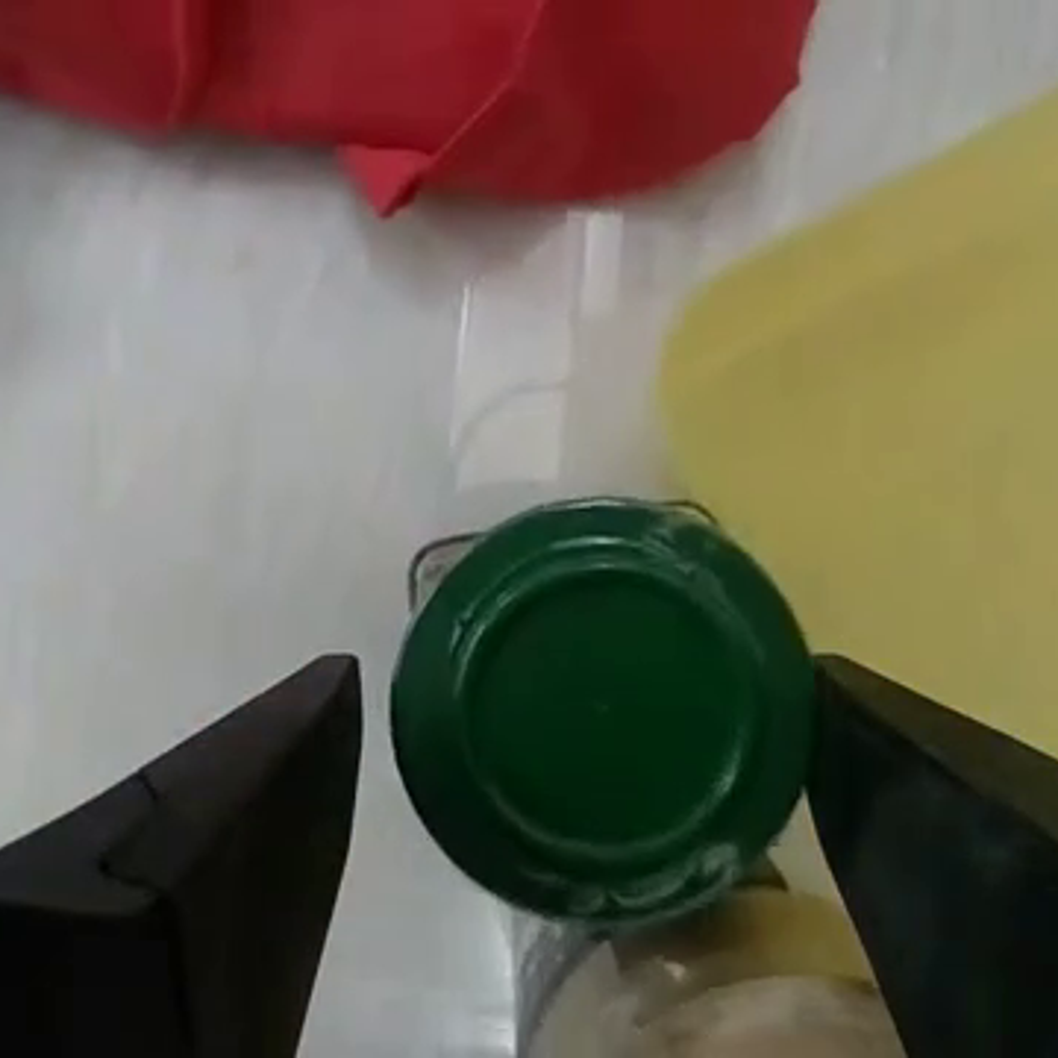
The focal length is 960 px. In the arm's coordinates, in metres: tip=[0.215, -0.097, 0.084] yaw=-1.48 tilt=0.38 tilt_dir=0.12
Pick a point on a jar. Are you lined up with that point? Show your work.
Jar: at (603, 680)
Going straight down, the gripper lands at: (591, 705)
Offset right in the picture ≈ -0.001 m
Offset up in the picture ≈ 0.004 m
Picture right, in the arm's axes = (cos(yaw), sin(yaw)) = (cos(-1.48), sin(-1.48)) = (0.091, -0.996)
Picture up, in the arm's axes = (-sin(yaw), cos(yaw)) = (0.996, 0.091)
Move = offset right × picture right + offset up × picture up = -0.001 × (0.091, -0.996) + 0.004 × (0.996, 0.091) = (0.004, 0.001) m
New position = tip + move = (0.215, -0.097) + (0.004, 0.001) = (0.219, -0.096) m
Length of the move = √(0.004² + 0.001²) = 0.004 m
Lined up (within 0.02 m)? 0.004 < 0.02, so yes
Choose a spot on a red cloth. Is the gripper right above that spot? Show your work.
Red cloth: at (492, 98)
Going straight down, the gripper lands at: (591, 705)
Offset right in the picture ≈ -0.012 m
Offset up in the picture ≈ 0.095 m
Picture right, in the arm's axes = (cos(yaw), sin(yaw)) = (cos(-1.48), sin(-1.48)) = (0.091, -0.996)
Picture up, in the arm's axes = (-sin(yaw), cos(yaw)) = (0.996, 0.091)
Move = offset right × picture right + offset up × picture up = -0.012 × (0.091, -0.996) + 0.095 × (0.996, 0.091) = (0.094, 0.021) m
New position = tip + move = (0.215, -0.097) + (0.094, 0.021) = (0.309, -0.076) m
Length of the move = √(0.094² + 0.021²) = 0.096 m
Lined up (within 0.02 m)? 0.096 ≥ 0.02, so no
